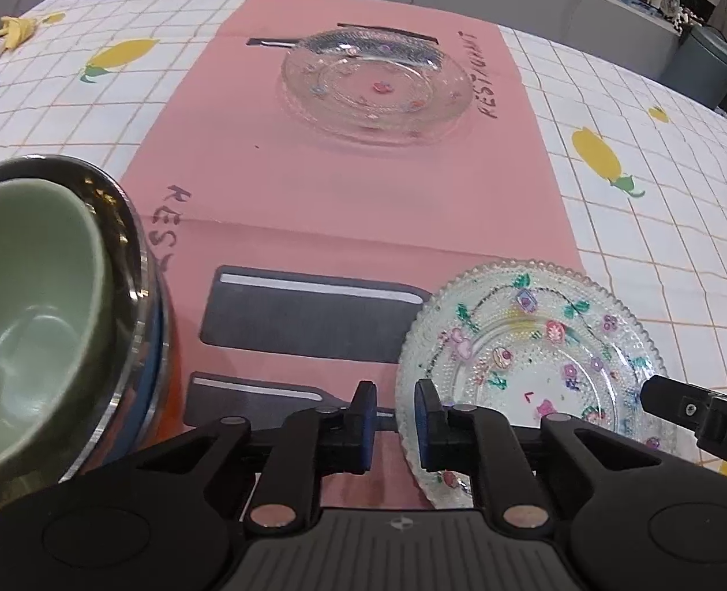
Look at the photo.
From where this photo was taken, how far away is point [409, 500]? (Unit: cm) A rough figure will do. About 17 centimetres.
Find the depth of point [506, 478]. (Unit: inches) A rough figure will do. The depth is 3 inches.
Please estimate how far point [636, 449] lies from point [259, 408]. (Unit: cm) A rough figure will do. Close to 15 centimetres.
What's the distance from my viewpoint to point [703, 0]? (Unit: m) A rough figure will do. Looks like 1.06 metres.
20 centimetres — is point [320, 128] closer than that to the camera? No
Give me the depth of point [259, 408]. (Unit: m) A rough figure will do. Approximately 0.18 metres.
